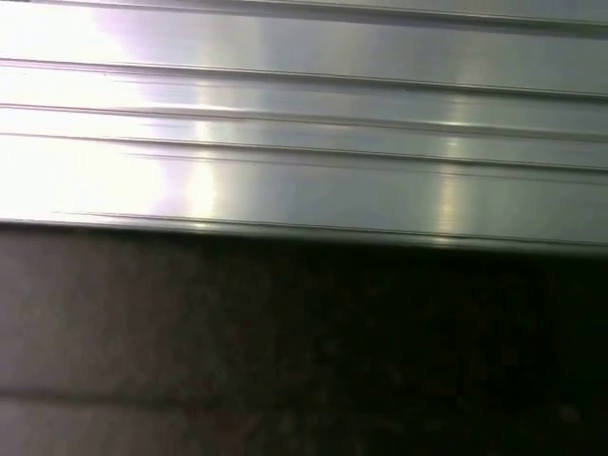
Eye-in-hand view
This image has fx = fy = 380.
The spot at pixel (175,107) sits 186 mm from the camera.
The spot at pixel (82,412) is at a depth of 165 mm.
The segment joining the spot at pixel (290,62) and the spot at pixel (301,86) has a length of 14 mm.
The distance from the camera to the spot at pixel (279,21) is 187 mm.
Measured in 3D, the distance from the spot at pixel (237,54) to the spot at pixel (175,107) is 41 mm.
